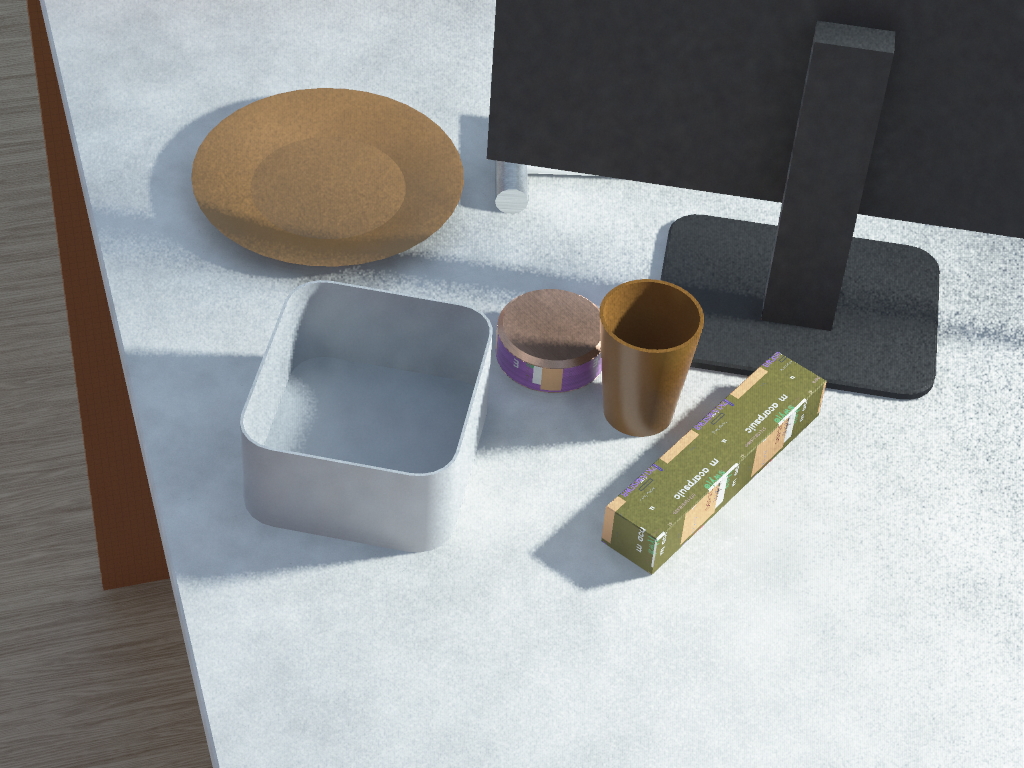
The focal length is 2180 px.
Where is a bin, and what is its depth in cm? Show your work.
Pixel: (366, 411)
Endpoints: (340, 538), (386, 290)
Size in the image = sqrt((386 - 340)^2 + (538 - 290)^2) = 252 px
True size: about 19.1 cm
Distance = focal length * true size / size in the image = 2180 * 19.1 / 252 = 165.2 cm
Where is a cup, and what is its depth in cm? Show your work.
Pixel: (642, 373)
Endpoints: (650, 279), (655, 433)
Size in the image = sqrt((655 - 650)^2 + (433 - 279)^2) = 154 px
True size: about 11.6 cm
Distance = focal length * true size / size in the image = 2180 * 11.6 / 154 = 164.2 cm
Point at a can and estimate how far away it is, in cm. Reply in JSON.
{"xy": [550, 341], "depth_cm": 163.7}
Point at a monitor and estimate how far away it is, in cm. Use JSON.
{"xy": [792, 139], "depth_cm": 160.3}
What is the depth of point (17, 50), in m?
3.35
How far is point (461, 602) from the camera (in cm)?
150.5
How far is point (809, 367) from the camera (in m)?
1.67
